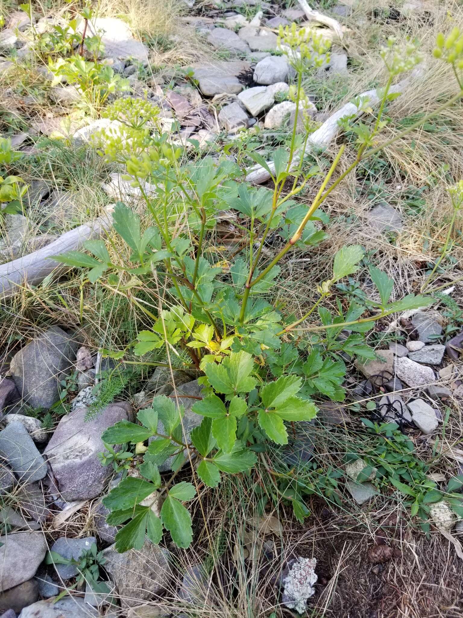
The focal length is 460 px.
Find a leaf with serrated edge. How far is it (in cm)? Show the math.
Pixel: (177, 521)
Edge pixels: (167, 495), (187, 547)
Apparent size = sqrt((187 - 167)**2 + (547 - 495)**2) = 56 px
Real size ~ 7.7 cm
Depth = focal length * real size / apparent size = 460 * 7.7 / 56 = 63.2 cm
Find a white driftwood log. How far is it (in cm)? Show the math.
Pixel: (325, 132)
Edge pixels: (247, 181), (417, 67)
Apparent size = sqrt((417 - 247)**2 + (181 - 67)**2) = 205 px
Real size ~ 62.7 cm
Depth = focal length * real size / apparent size = 460 * 62.7 / 205 = 140.7 cm
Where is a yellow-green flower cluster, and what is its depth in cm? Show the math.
Pixel: (133, 112)
Edge pixels: (104, 109), (159, 114)
Apparent size = sqrt((159 - 104)**2 + (114 - 109)**2) = 55 px
Real size ~ 7.6 cm
Depth = focal length * real size / apparent size = 460 * 7.6 / 55 = 63.6 cm
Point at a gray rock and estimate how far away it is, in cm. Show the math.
Pixel: (82, 451)
Edge pixels: (65, 499), (110, 404)
Apparent size = sqrt((110 - 65)**2 + (499 - 404)**2) = 105 px
Real size ~ 19.7 cm
Depth = focal length * real size / apparent size = 460 * 19.7 / 105 = 86.3 cm
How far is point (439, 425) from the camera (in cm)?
89.9
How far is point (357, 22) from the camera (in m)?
2.02
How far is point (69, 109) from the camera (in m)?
1.52
